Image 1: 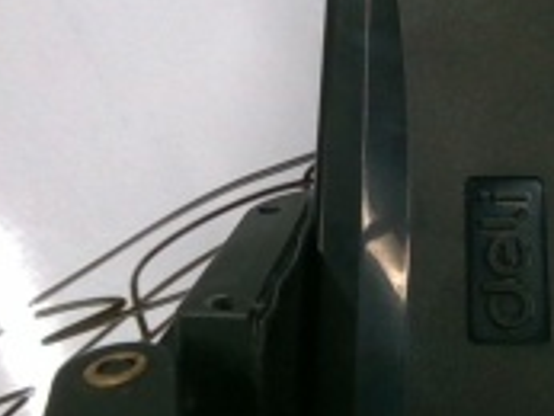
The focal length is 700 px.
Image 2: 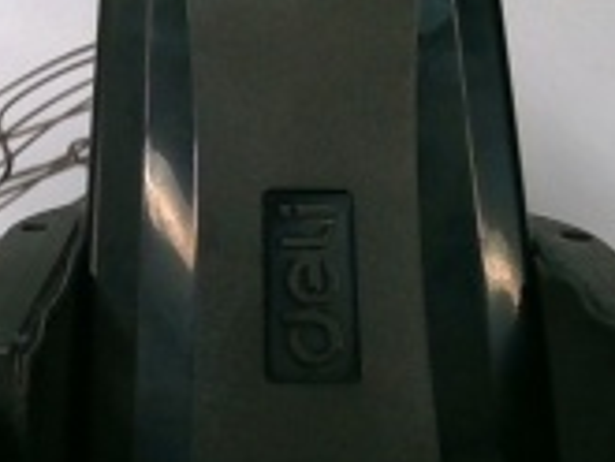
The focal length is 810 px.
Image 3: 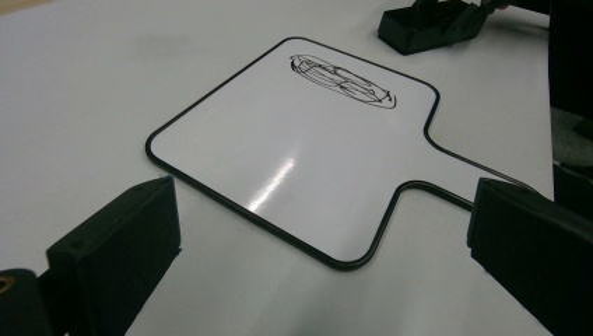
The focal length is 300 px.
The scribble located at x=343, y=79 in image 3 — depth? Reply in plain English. The scribble located at x=343, y=79 in image 3 has a depth from the camera of 27.2 cm.
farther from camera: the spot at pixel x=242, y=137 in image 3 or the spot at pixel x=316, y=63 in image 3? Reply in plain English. Of the pair the spot at pixel x=242, y=137 in image 3 and the spot at pixel x=316, y=63 in image 3, the one farther out is the spot at pixel x=316, y=63 in image 3.
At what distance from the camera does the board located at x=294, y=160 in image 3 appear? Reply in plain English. The range from the camera to the board located at x=294, y=160 in image 3 is 20.3 cm.
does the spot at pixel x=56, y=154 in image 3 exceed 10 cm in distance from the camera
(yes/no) yes
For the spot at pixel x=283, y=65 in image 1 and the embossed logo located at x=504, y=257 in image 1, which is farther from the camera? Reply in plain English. As for the spot at pixel x=283, y=65 in image 1 and the embossed logo located at x=504, y=257 in image 1, the farther away is the spot at pixel x=283, y=65 in image 1.
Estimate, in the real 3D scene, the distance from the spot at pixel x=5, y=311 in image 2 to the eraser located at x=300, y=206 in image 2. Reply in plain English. The Euclidean distance from the spot at pixel x=5, y=311 in image 2 to the eraser located at x=300, y=206 in image 2 measures 3.0 cm.
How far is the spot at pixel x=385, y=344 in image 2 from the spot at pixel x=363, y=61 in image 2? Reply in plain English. The segment joining the spot at pixel x=385, y=344 in image 2 and the spot at pixel x=363, y=61 in image 2 has a length of 2.9 cm.
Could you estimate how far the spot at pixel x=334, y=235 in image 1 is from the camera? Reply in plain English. The z-distance from the camera to the spot at pixel x=334, y=235 in image 1 is 8.1 cm.
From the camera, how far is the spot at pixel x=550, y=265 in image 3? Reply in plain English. The scene depth at the spot at pixel x=550, y=265 in image 3 is 6.5 cm.
